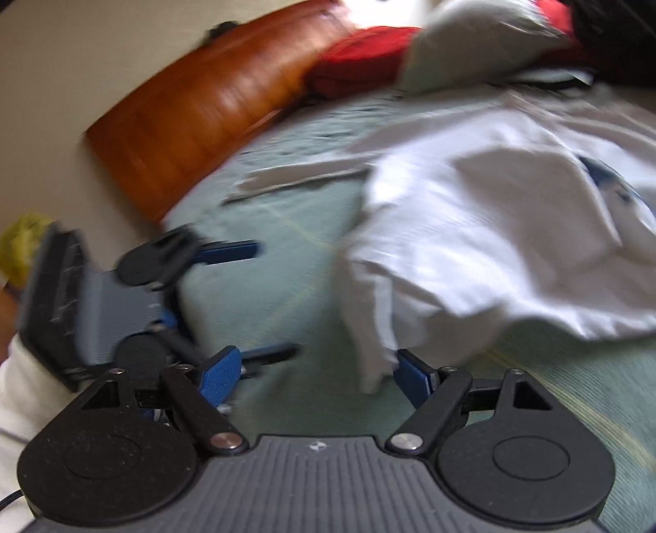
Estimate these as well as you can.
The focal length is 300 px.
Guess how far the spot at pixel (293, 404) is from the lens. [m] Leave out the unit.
0.193
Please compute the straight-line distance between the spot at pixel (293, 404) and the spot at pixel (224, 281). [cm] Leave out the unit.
22.3
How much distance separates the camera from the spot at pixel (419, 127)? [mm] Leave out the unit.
369
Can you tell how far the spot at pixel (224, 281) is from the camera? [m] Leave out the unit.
0.374
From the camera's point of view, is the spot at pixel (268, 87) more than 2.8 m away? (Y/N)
N
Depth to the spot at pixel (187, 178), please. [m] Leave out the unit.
1.144
